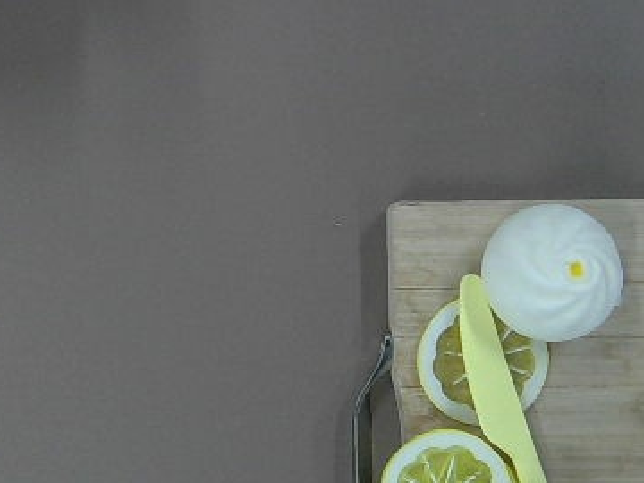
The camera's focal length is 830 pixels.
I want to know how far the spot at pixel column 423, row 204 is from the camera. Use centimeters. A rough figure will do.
39 centimeters
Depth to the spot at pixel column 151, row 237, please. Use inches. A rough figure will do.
15 inches
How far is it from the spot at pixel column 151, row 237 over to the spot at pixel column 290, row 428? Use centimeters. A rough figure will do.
11 centimeters
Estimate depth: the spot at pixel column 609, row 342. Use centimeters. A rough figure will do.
39 centimeters
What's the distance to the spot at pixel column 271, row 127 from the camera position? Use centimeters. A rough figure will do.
40 centimeters
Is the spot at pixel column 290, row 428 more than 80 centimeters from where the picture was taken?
no
